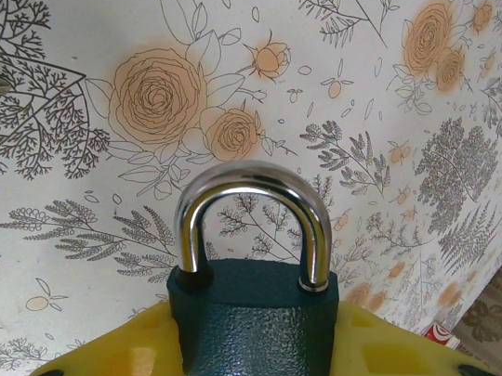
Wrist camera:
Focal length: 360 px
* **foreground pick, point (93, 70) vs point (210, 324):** point (210, 324)
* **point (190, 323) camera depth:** 81 mm
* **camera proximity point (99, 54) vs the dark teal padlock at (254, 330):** the dark teal padlock at (254, 330)
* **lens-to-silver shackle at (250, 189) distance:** 72 mm
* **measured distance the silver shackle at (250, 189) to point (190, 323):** 35 mm
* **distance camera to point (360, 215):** 267 mm
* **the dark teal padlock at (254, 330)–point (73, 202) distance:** 103 mm
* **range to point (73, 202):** 146 mm
